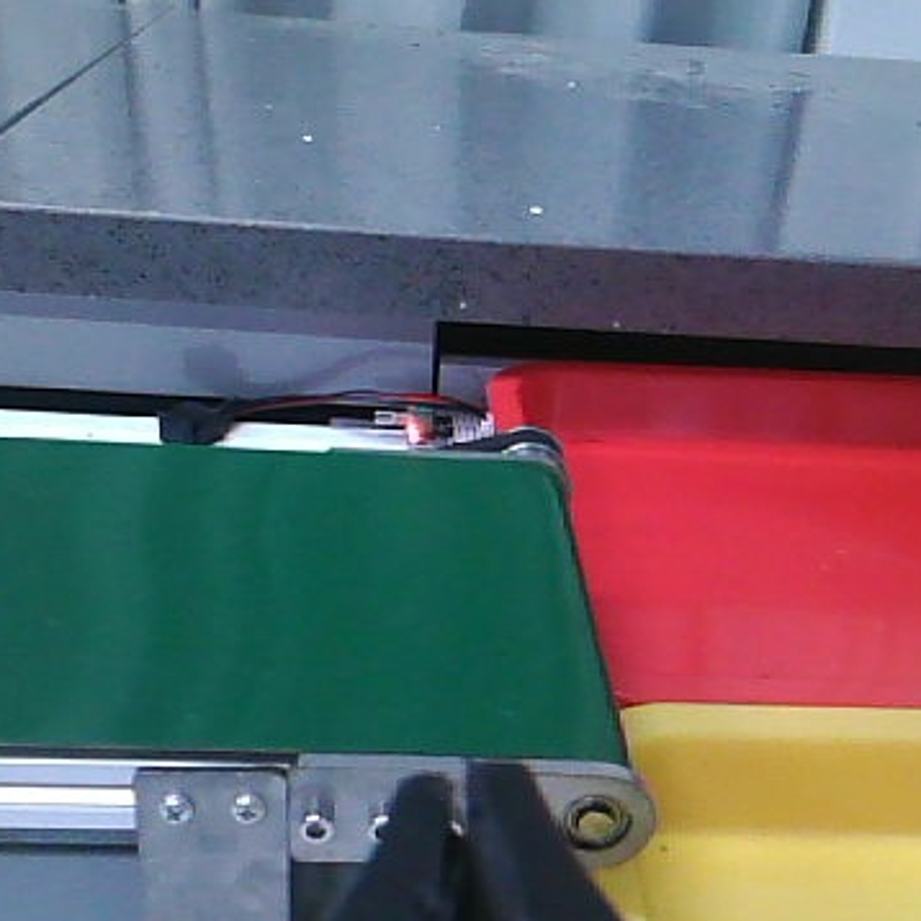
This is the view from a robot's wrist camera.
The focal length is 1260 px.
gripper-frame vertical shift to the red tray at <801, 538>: 120 millimetres down.
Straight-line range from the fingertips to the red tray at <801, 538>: 436 millimetres.
